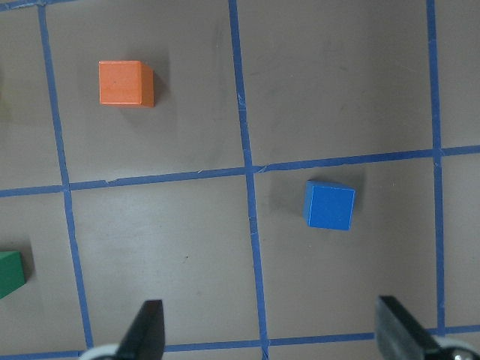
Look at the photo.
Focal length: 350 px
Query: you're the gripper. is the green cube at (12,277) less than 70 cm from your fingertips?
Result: Yes
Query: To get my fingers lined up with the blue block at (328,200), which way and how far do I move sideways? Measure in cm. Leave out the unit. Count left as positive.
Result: -8.6
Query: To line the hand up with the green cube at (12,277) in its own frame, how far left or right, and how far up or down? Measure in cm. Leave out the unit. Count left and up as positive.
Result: 31.7, -10.5
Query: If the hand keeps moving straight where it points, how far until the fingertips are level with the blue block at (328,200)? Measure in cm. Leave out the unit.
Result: 23.8
